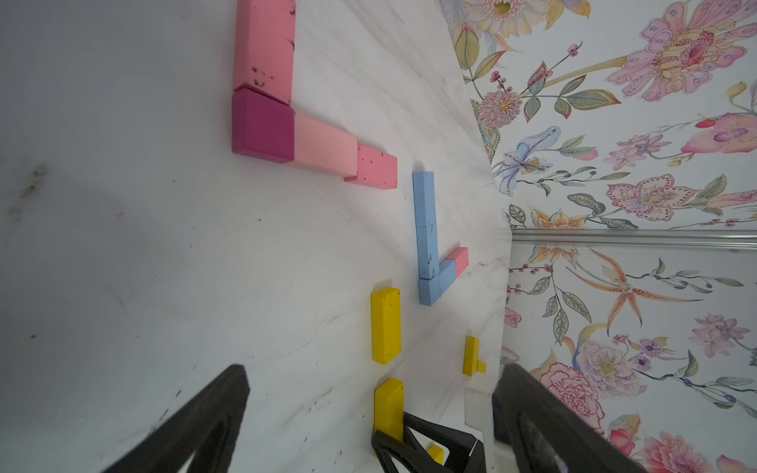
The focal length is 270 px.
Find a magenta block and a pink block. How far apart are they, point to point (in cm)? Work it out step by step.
Magenta block: at (261, 117), depth ≈ 14.4 cm
Pink block: at (264, 50), depth ≈ 14.4 cm
Offset across the image ≈ 3.4 cm
Depth offset = 14.4 - 14.4 = 0.0 cm
Distance = √(offset across the image² + depth offset²) = √(3.4² + 0.0²) = 3.4 cm
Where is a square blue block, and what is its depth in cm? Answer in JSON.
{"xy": [429, 293], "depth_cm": 31.9}
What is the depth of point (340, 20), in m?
0.215
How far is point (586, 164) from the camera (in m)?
0.610
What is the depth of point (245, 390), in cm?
9.6
